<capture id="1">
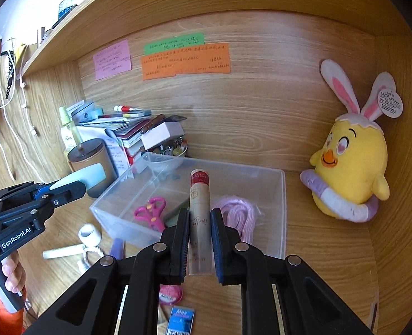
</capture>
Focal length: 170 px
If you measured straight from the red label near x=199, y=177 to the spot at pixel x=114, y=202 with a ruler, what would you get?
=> 18.8 centimeters
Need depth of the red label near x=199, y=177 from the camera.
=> 13.8 centimeters
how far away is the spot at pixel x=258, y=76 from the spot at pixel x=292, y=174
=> 22.5 centimeters
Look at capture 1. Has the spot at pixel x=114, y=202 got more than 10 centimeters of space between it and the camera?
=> yep
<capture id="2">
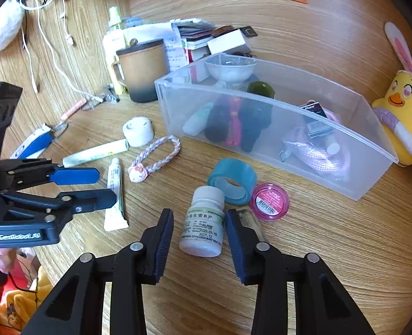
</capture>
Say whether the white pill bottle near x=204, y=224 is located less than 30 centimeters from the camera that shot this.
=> yep
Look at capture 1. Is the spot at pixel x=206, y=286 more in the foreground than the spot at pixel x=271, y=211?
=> yep
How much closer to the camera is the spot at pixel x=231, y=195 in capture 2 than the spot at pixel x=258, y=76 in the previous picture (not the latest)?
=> 14.7 centimeters
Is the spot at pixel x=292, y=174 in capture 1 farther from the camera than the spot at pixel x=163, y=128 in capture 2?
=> yep
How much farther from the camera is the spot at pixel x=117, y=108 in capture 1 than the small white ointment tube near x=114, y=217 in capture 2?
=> 26.7 centimeters
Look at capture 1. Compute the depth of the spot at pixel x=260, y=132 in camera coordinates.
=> 34.8 centimeters
